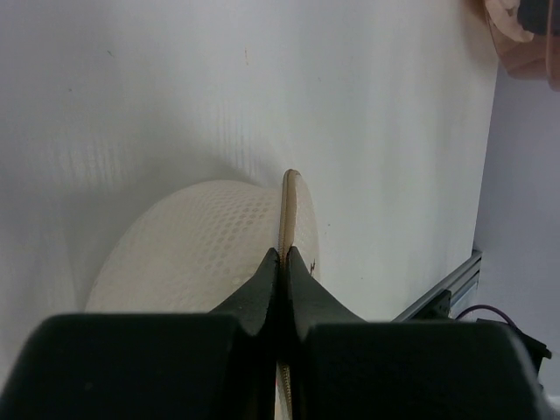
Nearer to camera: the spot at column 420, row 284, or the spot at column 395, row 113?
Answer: spot at column 395, row 113
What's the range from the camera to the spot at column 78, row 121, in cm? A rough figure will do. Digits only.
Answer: 16
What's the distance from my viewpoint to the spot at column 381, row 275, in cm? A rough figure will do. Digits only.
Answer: 42
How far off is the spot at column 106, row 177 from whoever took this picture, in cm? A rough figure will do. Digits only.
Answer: 17
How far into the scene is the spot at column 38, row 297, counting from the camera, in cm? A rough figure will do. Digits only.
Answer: 16
